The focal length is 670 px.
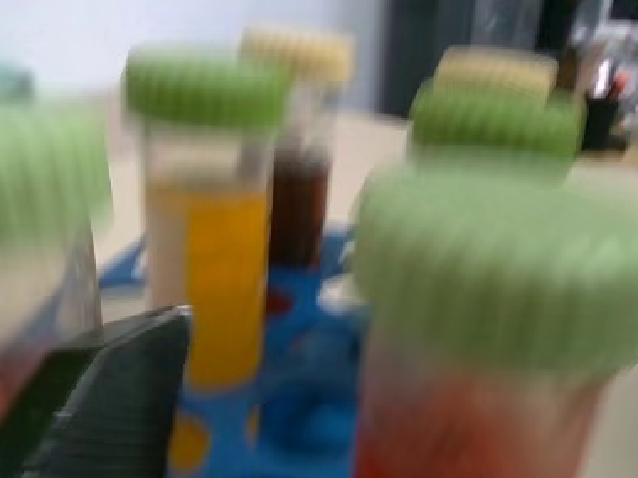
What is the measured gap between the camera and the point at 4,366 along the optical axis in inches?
3.28

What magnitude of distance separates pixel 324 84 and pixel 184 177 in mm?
76

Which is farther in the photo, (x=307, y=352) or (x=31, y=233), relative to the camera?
(x=307, y=352)

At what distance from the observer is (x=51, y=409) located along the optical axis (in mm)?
68

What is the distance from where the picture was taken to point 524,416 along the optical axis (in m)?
0.074

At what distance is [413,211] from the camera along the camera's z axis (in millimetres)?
75

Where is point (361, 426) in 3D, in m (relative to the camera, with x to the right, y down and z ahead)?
(0.006, 0.026, 0.089)

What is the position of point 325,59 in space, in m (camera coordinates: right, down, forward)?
(0.002, -0.053, 0.201)

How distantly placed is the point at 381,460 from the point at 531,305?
0.033 meters

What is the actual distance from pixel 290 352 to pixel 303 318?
0.060ft

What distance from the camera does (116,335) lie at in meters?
0.084

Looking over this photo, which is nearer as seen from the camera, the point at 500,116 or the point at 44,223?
the point at 44,223

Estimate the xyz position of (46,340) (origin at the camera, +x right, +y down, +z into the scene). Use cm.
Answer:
(-3.5, 1.3, 8.7)

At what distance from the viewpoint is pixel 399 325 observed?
0.074 m

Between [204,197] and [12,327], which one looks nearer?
[12,327]

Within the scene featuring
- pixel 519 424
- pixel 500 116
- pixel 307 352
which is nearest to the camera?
pixel 519 424

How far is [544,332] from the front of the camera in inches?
2.60

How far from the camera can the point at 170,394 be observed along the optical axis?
0.308 feet

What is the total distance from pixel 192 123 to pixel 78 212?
0.056 meters

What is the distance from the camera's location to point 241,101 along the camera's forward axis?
0.141 metres

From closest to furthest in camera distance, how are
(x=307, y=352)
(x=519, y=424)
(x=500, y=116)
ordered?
(x=519, y=424), (x=500, y=116), (x=307, y=352)
